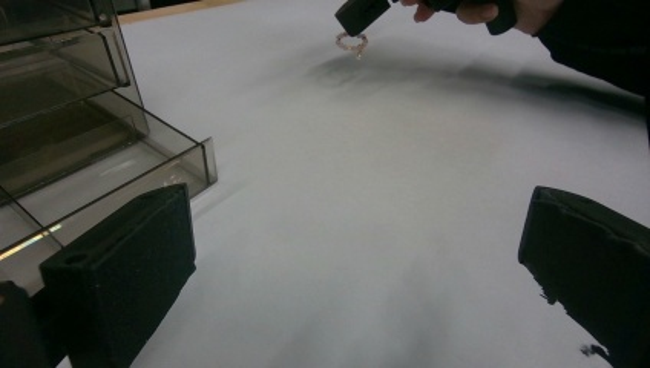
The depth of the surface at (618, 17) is 10.8 inches.
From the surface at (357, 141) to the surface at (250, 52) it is 7.0 inches.
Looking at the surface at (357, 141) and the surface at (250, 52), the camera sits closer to the surface at (357, 141).
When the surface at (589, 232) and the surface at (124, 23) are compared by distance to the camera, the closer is the surface at (589, 232).
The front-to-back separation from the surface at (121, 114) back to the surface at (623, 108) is 4.6 inches.
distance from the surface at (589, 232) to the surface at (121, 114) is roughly 9.3 inches
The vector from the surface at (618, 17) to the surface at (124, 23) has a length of 18.9 inches.
